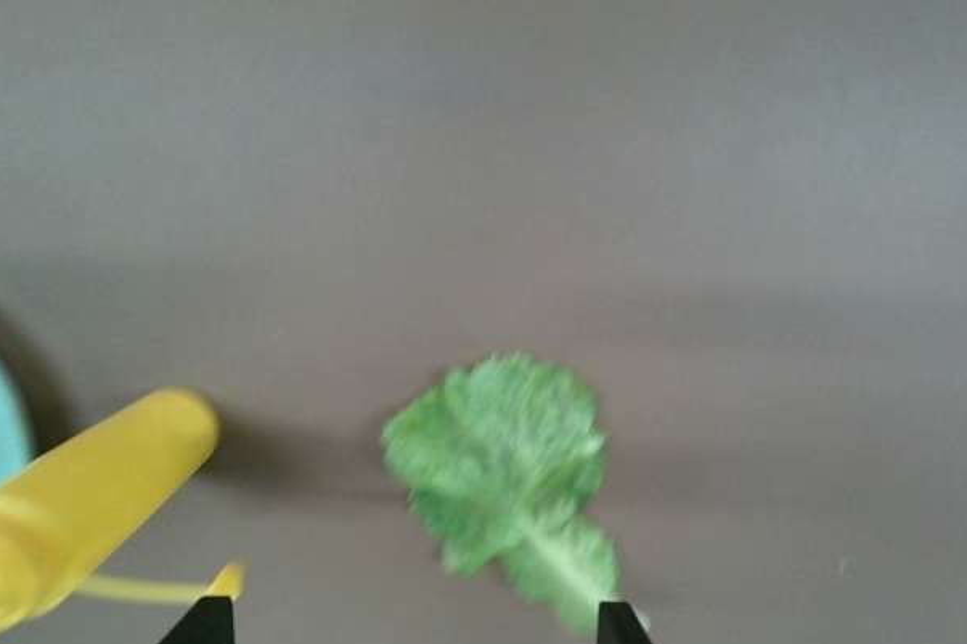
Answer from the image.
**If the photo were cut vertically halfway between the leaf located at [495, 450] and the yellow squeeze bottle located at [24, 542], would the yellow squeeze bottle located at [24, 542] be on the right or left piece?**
Left.

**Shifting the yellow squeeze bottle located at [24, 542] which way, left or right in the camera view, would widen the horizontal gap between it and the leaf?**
Left.

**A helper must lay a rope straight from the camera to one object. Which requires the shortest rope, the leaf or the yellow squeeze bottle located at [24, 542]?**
The yellow squeeze bottle.

